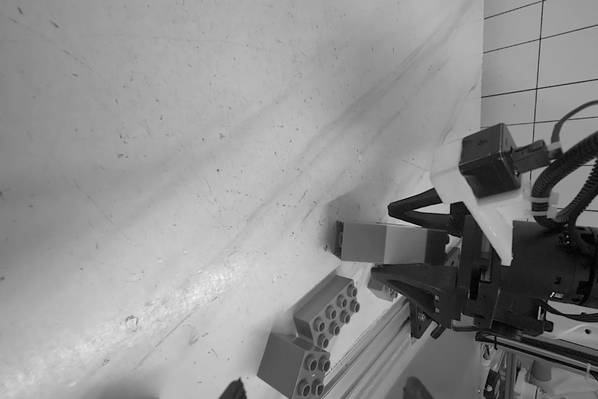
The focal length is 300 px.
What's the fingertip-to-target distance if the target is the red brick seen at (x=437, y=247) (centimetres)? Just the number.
20.8
